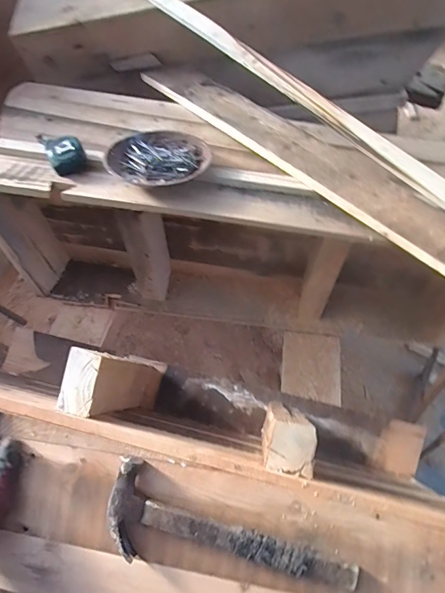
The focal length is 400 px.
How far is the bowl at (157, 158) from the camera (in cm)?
70.2
